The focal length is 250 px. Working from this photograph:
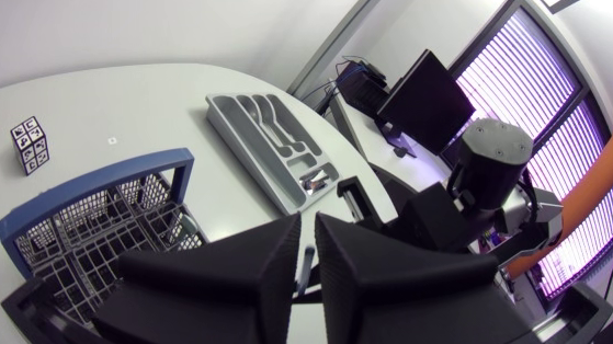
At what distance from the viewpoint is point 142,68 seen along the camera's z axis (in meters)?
0.542

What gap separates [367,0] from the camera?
74.6 centimetres

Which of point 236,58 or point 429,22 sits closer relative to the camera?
point 236,58

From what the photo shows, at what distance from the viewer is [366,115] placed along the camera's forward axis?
1.480 metres

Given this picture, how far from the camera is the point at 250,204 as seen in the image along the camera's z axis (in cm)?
51.0

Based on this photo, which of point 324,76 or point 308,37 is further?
point 324,76

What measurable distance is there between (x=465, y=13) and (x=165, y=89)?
2264 millimetres

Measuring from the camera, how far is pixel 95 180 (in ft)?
0.447

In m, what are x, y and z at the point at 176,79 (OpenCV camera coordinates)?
(-0.376, -0.260, 0.607)

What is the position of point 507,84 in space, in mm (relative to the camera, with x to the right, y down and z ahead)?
(1763, -724, 1549)

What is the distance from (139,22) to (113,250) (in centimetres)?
58.3

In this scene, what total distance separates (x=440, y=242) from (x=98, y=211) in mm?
316

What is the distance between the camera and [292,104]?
94.9 cm

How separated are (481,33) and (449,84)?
100.5 cm

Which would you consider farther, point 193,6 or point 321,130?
point 321,130

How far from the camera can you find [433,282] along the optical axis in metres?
0.038

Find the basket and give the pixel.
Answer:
(99, 239)

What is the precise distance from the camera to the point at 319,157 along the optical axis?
28.26 inches
